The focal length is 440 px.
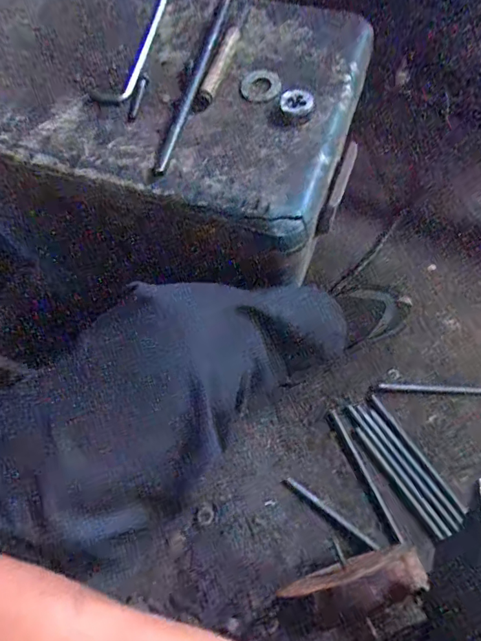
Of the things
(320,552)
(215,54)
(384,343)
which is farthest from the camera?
(384,343)

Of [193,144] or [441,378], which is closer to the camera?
[193,144]

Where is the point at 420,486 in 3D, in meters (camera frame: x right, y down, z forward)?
(0.281, 0.258, 0.691)

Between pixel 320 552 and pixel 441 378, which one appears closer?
pixel 320 552

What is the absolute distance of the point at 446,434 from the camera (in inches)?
28.04

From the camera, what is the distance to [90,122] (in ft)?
1.50

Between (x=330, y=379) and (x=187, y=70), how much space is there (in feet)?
1.52

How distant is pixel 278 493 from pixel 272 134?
51.0cm

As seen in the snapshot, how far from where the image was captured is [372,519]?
668mm

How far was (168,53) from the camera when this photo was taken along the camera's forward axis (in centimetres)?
49.4

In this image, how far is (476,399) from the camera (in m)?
0.73

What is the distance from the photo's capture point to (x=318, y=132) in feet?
1.46

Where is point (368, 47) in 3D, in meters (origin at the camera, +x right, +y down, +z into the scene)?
(0.144, -0.307, 0.498)

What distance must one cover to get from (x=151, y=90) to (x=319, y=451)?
1.778 feet

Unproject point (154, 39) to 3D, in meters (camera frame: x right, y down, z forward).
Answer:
(-0.094, -0.306, 0.481)

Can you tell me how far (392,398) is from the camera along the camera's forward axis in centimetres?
71.9

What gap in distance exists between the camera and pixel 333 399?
69.4 centimetres

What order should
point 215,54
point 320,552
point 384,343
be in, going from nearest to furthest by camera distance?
1. point 215,54
2. point 320,552
3. point 384,343

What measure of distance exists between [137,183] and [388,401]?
517 millimetres

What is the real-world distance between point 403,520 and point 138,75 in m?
0.69

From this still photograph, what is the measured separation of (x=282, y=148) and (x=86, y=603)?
41.0 centimetres

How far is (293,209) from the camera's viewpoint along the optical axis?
412 mm

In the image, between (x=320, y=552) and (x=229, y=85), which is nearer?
(x=229, y=85)
